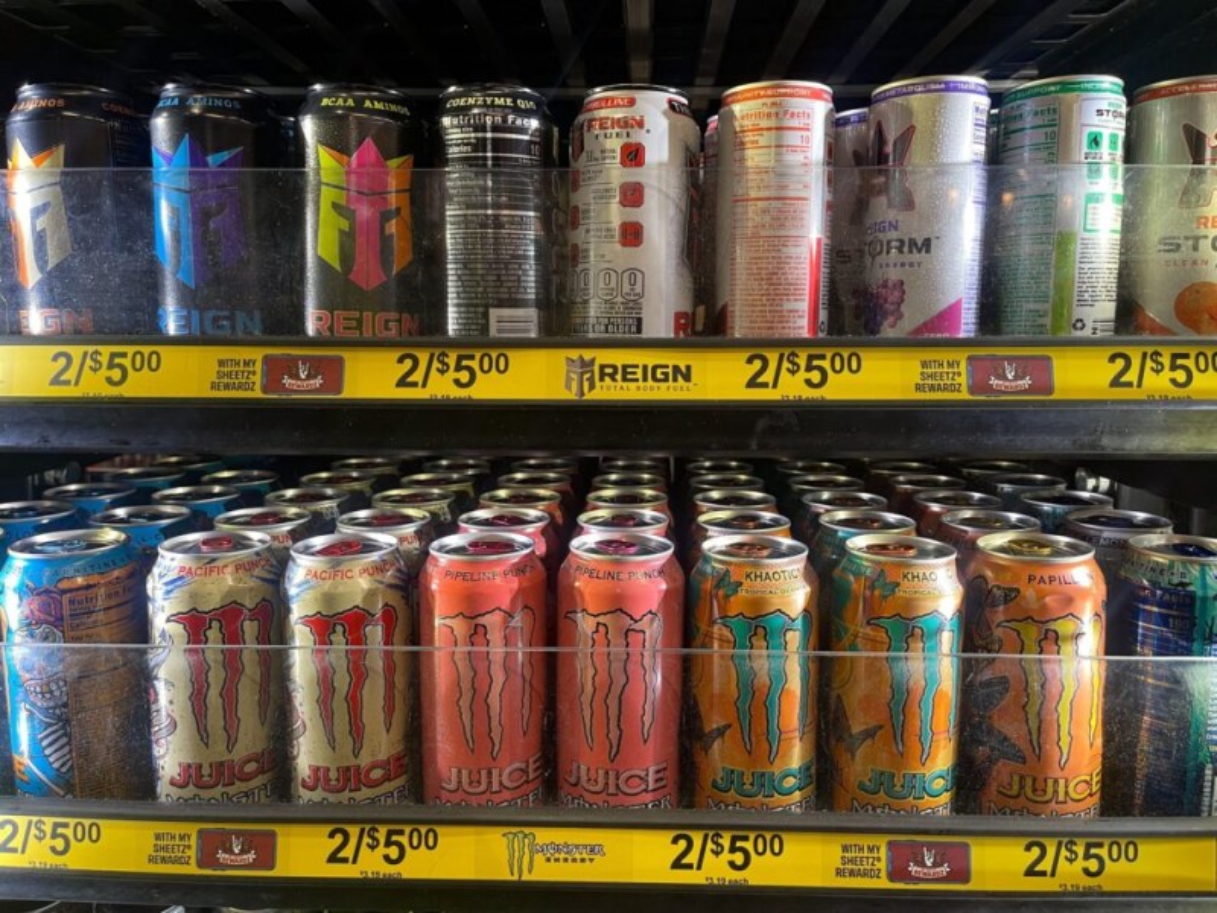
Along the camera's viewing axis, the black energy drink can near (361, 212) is 24 inches out.
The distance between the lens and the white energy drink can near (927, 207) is 24 inches.
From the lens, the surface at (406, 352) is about 24 inches away.
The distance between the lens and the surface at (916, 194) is 24 inches.
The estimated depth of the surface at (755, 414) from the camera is 23 inches.
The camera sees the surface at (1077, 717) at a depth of 24 inches.
